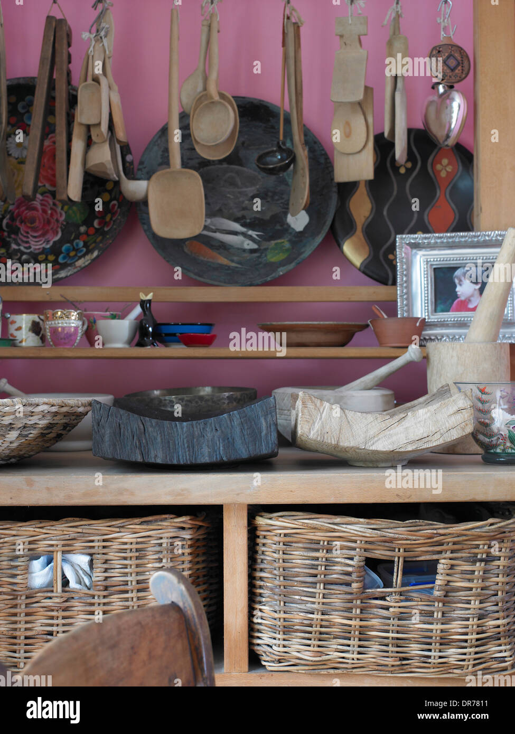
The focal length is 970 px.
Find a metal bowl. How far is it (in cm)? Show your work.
Position in the image: (189, 400)
Edge pixels: (114, 402), (255, 397)
Apparent size = √((255 - 114)² + (402 - 397)²) = 141 px
True size ≈ 25.8 cm
Distance from the camera = focal length × true size / apparent size = 970 × 25.8 / 141 = 177.5 cm
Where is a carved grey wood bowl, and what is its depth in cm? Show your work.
Position in the image: (186, 435)
Edge pixels: (93, 435), (275, 435)
Apparent size = 275 - 93 = 182 px
True size ≈ 29.5 cm
Distance from the camera = focal length × true size / apparent size = 970 × 29.5 / 182 = 157.2 cm
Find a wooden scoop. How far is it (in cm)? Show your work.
Position in the image: (175, 181)
Edge pixels: (172, 9), (177, 238)
Apparent size = √((177 - 172)² + (238 - 9)²) = 229 px
True size ≈ 47.5 cm
Distance from the camera = focal length × true size / apparent size = 970 × 47.5 / 229 = 201.2 cm
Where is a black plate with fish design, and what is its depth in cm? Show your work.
Position in the image: (244, 204)
Edge pixels: (190, 276), (305, 128)
Apparent size = √((305 - 190)² + (276 - 128)²) = 187 px
True size ≈ 40.3 cm
Distance from the camera = focal length × true size / apparent size = 970 × 40.3 / 187 = 209.0 cm
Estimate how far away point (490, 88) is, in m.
2.031
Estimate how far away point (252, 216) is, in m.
2.088
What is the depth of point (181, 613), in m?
1.127
